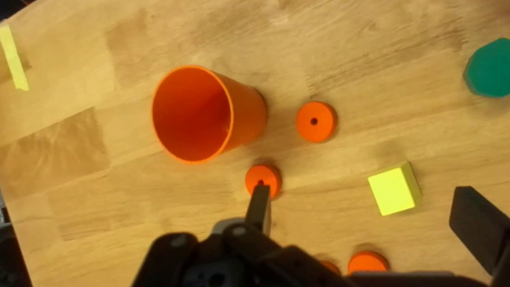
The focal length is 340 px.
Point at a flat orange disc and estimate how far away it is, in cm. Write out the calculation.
Location: (319, 131)
Endpoints: (316, 100), (316, 142)
Size in the image = 142 - 100 = 42 px
Physical size ≈ 3.7 cm
Distance = focal length × physical size / size in the image = 340 × 3.7 / 42 = 30.0 cm
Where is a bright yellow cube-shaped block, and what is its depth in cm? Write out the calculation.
Location: (392, 192)
Endpoints: (388, 169), (403, 211)
Size in the image = √((403 - 388)² + (211 - 169)²) = 45 px
Physical size ≈ 3.6 cm
Distance = focal length × physical size / size in the image = 340 × 3.6 / 45 = 27.2 cm
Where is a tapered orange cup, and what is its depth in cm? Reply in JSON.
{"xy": [247, 113], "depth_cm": 27.8}
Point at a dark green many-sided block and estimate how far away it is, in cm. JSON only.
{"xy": [499, 68], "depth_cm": 22.7}
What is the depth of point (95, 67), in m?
0.399
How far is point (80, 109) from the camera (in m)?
0.417
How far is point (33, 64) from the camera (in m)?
0.434
